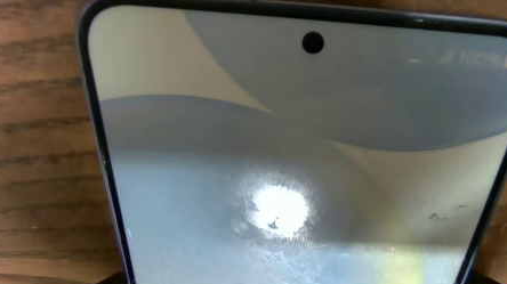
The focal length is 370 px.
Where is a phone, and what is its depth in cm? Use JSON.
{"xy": [310, 126], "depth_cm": 7.0}
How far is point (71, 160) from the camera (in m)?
0.077
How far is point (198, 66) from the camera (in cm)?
6.5
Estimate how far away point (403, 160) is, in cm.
7.3
